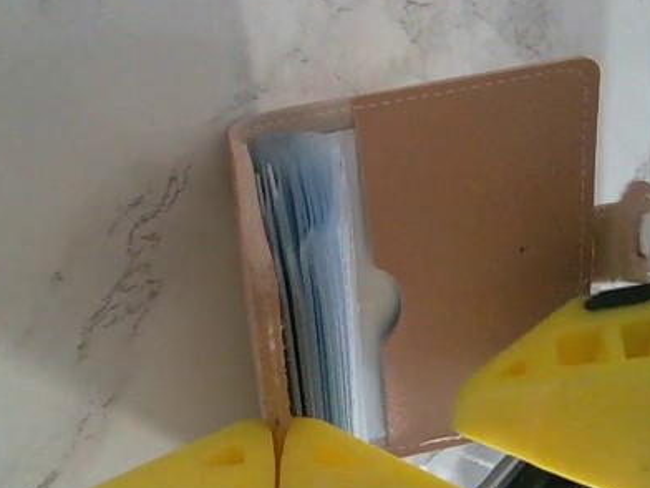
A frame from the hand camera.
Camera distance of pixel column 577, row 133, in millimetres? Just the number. 161
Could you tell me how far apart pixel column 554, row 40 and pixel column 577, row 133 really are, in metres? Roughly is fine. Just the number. 0.12
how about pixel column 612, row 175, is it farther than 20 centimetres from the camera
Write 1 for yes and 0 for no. 1
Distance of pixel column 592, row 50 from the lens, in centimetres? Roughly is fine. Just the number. 30
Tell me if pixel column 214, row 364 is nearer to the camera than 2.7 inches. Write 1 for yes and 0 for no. 0
